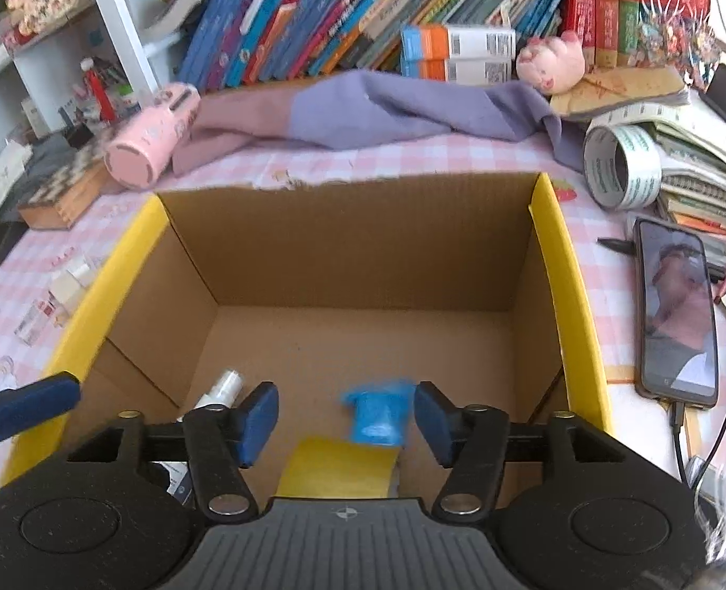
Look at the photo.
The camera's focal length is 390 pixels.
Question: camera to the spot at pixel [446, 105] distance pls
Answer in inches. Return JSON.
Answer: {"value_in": 17.2}

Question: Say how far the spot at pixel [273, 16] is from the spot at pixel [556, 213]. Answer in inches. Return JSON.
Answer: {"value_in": 21.0}

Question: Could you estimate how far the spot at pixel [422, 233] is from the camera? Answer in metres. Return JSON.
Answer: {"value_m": 0.229}

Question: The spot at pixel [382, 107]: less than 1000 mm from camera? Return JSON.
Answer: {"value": true}

